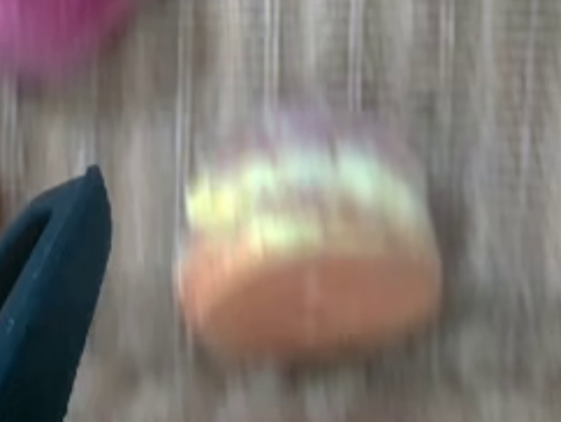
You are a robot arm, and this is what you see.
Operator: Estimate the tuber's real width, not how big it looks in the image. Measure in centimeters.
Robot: 6.8 centimeters.
